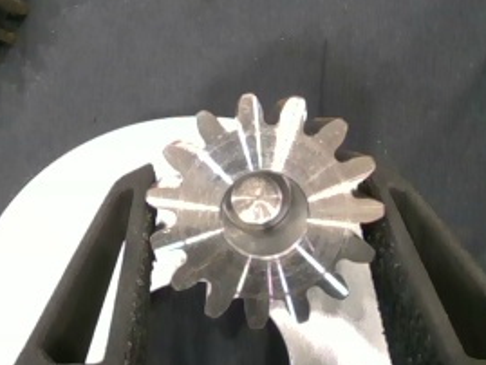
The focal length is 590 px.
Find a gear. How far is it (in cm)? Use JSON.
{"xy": [259, 206], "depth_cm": 10.3}
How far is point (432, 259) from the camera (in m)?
0.097
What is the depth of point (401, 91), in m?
0.151
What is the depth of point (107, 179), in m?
0.155
